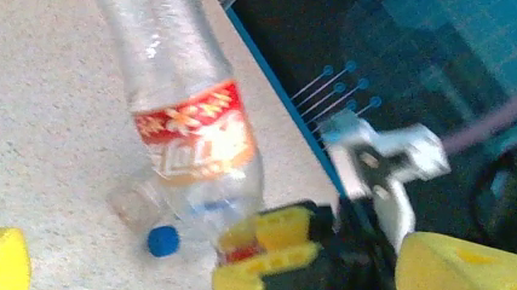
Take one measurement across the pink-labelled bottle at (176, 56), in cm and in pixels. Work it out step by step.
Physical size ≈ 5.3 cm
Edges: (123, 74), (217, 44)
Apparent size = √((217 - 123)² + (74 - 44)²) = 99 px
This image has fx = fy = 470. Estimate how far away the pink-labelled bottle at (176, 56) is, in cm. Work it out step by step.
Depth = focal length × physical size / apparent size = 470 × 5.3 / 99 = 25.2 cm
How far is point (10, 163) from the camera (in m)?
0.48
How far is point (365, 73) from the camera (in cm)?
78.9
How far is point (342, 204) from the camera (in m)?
0.30
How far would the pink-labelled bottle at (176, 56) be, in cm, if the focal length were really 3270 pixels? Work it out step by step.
Depth = focal length × physical size / apparent size = 3270 × 5.3 / 99 = 175.1 cm
